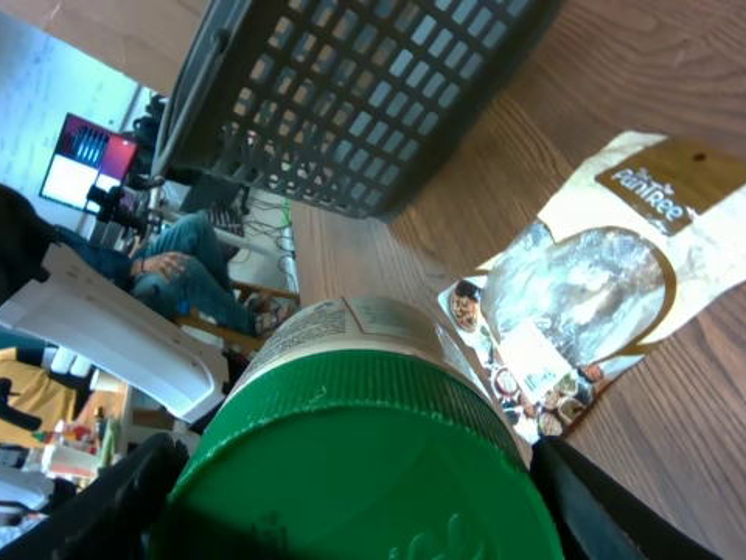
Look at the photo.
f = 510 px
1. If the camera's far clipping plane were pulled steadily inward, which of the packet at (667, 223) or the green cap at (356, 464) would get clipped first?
the packet
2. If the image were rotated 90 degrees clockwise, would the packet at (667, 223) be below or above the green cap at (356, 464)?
below
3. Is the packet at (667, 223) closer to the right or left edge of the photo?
right
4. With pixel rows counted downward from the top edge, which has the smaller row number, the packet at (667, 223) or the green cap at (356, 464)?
the packet
